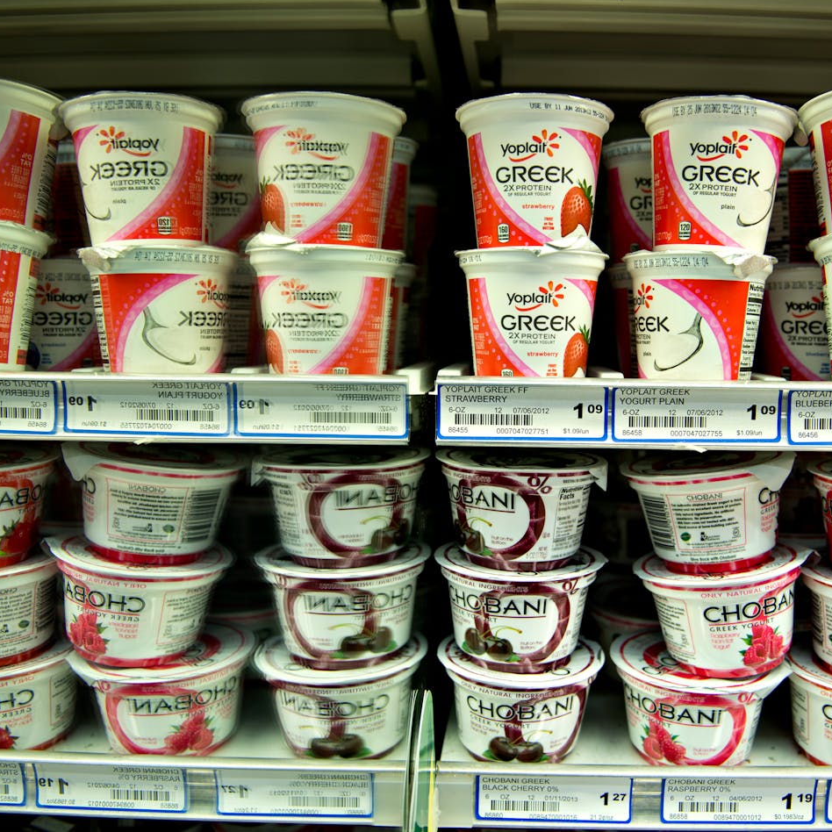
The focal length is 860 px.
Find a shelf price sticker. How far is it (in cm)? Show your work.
Location: (696, 414)
Endpoints: (613, 414), (781, 414)
Apparent size = 781 - 613 = 168 px
Actual size ≈ 8.5 cm
Depth = focal length · actual size / apparent size = 860 · 8.5 / 168 = 43.5 cm
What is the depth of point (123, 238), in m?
0.476
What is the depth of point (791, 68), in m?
0.545
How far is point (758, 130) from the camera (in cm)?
47.1
